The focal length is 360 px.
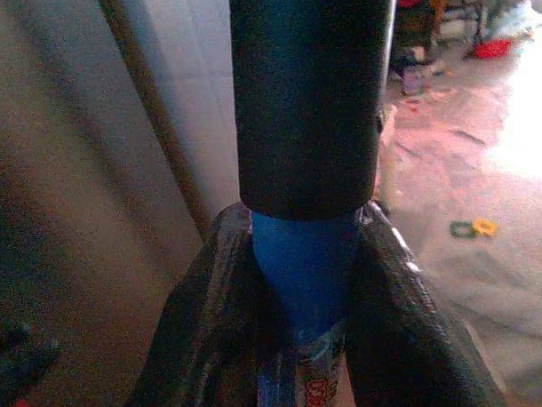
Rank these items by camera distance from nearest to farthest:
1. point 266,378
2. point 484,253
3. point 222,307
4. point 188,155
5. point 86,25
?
point 222,307 < point 266,378 < point 86,25 < point 188,155 < point 484,253

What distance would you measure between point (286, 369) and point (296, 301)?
0.74 inches

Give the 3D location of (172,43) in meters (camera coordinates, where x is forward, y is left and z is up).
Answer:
(0.642, 0.174, 0.283)

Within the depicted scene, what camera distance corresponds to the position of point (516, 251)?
104.6 cm

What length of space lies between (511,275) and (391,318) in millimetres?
1131

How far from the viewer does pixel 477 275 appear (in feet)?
3.296

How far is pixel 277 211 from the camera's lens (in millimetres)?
62

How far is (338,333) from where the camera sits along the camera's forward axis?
0.248 ft

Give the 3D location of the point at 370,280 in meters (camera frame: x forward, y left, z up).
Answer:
(0.067, -0.018, -0.014)

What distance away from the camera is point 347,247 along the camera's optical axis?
2.61 inches

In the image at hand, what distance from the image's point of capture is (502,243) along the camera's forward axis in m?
1.082

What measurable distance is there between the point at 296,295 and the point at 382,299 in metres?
0.015

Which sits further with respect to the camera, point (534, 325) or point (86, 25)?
point (534, 325)

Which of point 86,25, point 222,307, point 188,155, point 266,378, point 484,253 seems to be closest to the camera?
point 222,307

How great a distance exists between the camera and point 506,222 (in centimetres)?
114.6

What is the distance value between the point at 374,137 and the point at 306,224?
0.019 meters

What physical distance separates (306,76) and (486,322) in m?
1.038

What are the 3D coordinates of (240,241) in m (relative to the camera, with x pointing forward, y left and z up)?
(0.070, 0.006, -0.007)

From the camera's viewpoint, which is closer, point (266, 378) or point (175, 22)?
point (266, 378)

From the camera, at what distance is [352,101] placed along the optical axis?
0.184 ft

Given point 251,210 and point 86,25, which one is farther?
point 86,25

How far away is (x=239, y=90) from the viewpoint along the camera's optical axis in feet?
0.200

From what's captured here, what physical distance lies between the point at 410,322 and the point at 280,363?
3.1cm
